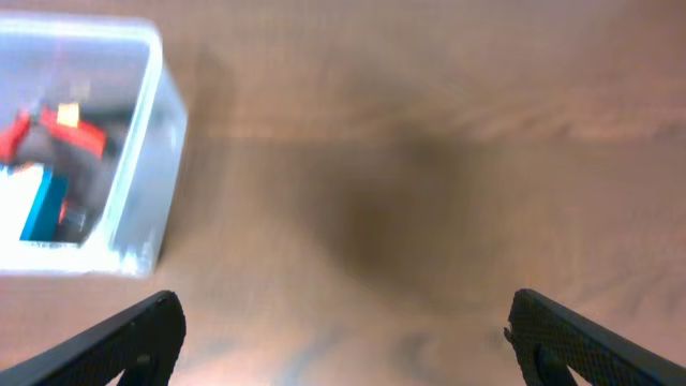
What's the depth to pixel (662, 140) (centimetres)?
I'd estimate 36 centimetres.

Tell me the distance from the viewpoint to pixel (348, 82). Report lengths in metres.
Its depth is about 0.38 metres.

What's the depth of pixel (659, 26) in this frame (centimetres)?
I'd estimate 43 centimetres.

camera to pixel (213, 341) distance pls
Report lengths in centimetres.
Estimated at 27 centimetres.

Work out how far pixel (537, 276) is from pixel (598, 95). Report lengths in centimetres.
23 centimetres or so.

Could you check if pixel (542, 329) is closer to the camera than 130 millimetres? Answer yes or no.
yes

